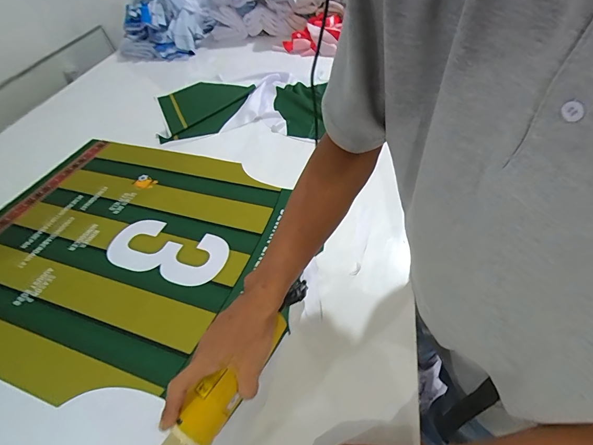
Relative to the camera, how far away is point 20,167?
4.153 feet

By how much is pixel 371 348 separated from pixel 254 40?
4.060 ft

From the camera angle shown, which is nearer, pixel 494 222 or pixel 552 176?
pixel 552 176

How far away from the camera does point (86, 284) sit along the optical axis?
63.7 cm

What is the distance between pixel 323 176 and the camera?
426mm

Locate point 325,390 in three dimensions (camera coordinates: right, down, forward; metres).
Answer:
(0.041, 0.231, 0.473)

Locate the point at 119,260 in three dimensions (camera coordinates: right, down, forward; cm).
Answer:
(-33.9, 7.2, 66.9)

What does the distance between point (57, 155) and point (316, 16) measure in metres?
1.186

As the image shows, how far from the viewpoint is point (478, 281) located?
30.2cm

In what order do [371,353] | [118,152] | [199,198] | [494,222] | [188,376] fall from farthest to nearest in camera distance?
[118,152] > [199,198] > [371,353] > [188,376] > [494,222]

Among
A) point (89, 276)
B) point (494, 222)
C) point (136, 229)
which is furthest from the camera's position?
point (136, 229)

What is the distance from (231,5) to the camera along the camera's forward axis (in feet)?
4.182

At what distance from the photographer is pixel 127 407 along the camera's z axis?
0.503 m

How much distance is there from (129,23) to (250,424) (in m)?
1.380

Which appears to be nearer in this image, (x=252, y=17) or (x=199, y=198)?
(x=199, y=198)

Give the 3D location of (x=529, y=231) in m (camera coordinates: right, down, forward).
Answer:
(0.166, 0.006, 0.234)

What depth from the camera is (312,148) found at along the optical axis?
874mm

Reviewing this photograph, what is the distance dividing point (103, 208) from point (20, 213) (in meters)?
0.190

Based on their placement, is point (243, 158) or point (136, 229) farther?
point (243, 158)

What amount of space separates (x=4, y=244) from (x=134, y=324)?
0.395 m

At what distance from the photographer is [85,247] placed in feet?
2.333

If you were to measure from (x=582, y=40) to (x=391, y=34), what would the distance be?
0.138m

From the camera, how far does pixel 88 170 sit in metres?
0.875
